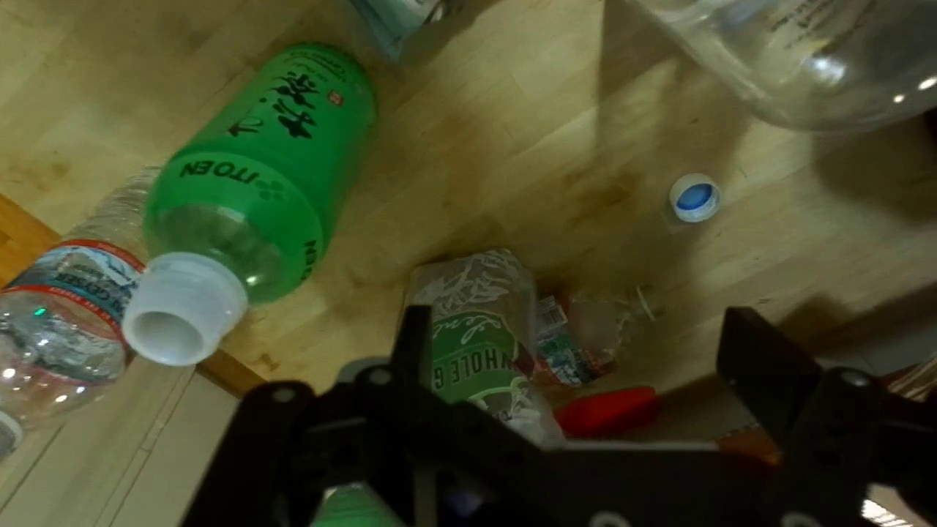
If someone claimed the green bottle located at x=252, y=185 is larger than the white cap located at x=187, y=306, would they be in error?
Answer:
no
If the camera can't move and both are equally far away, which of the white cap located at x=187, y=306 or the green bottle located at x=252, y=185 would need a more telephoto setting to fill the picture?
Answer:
the white cap
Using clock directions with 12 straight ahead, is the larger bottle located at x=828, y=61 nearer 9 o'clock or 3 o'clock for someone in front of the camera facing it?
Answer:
9 o'clock
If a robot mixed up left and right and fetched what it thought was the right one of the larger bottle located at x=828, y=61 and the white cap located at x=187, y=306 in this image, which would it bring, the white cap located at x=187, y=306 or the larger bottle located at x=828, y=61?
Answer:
the white cap
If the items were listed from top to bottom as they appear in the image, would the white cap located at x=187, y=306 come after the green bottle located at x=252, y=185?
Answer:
yes
